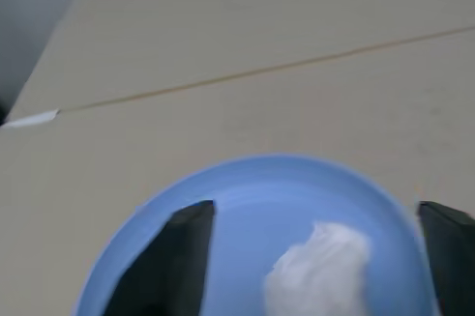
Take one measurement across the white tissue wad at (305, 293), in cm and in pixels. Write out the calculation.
Physical size ≈ 5.8 cm
Edge pixels: (264, 293), (364, 293)
Size in the image = 364 − 264 = 100 px
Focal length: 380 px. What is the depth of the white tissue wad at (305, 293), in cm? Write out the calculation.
Depth = focal length × physical size ÷ size in the image = 380 × 5.8 ÷ 100 = 22.0 cm
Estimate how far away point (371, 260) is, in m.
0.225
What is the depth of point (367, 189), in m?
0.250
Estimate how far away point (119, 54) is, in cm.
49.3
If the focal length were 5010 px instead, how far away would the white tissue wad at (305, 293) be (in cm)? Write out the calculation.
Depth = focal length × physical size ÷ size in the image = 5010 × 5.8 ÷ 100 = 290.6 cm
